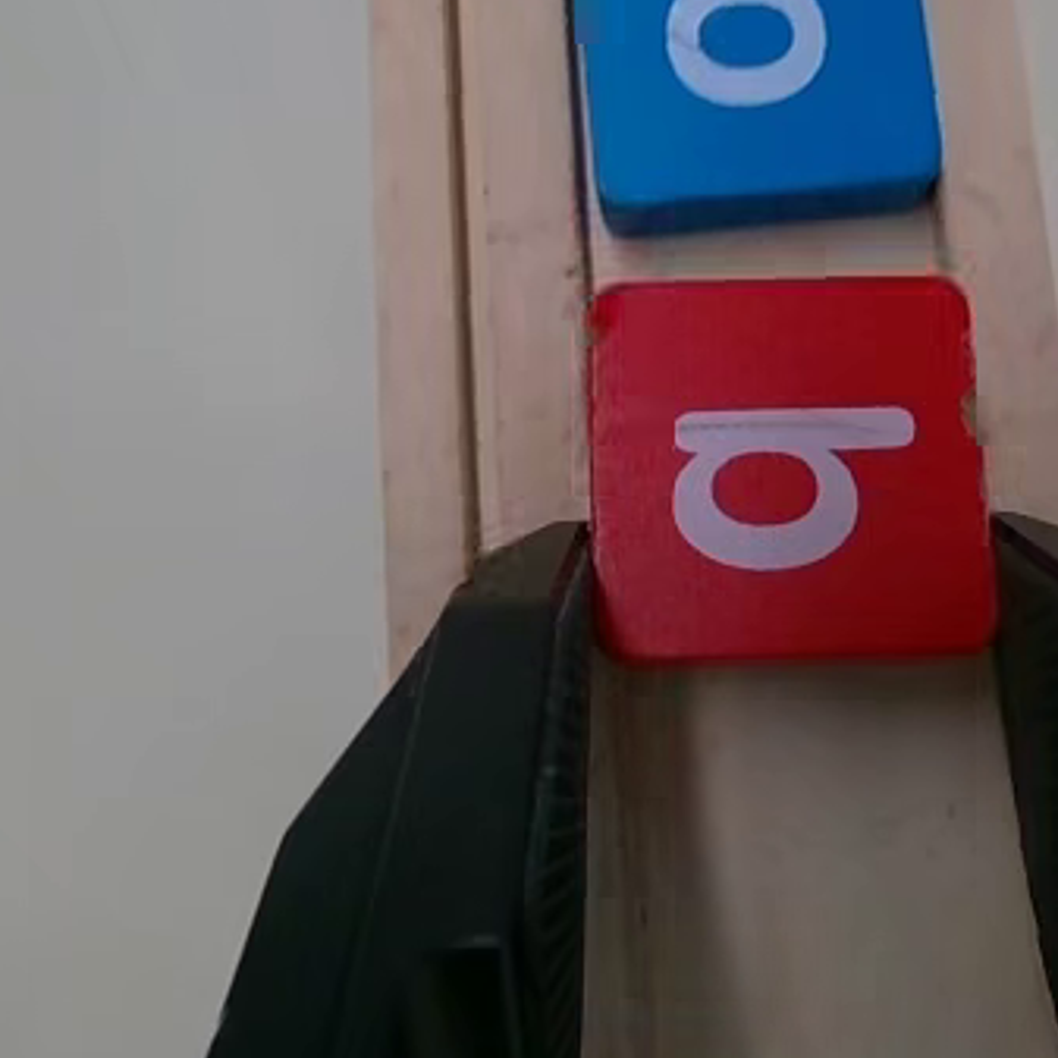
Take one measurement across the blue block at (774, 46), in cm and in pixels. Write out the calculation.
Actual size: about 3.0 cm
Opposite edges: (585, 66), (925, 31)
Size in pixels = sqrt((925 - 585)^2 + (66 - 31)^2) = 342 px
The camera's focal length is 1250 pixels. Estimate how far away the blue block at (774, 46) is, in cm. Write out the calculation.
Depth = focal length * actual size / size in pixels = 1250 * 3.0 / 342 = 11.0 cm
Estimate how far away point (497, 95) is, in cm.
11.7
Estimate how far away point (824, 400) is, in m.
0.10
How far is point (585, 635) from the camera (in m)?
0.09
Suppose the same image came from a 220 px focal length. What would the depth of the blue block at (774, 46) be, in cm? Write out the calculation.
Depth = focal length * actual size / size in pixels = 220 * 3.0 / 342 = 1.9 cm
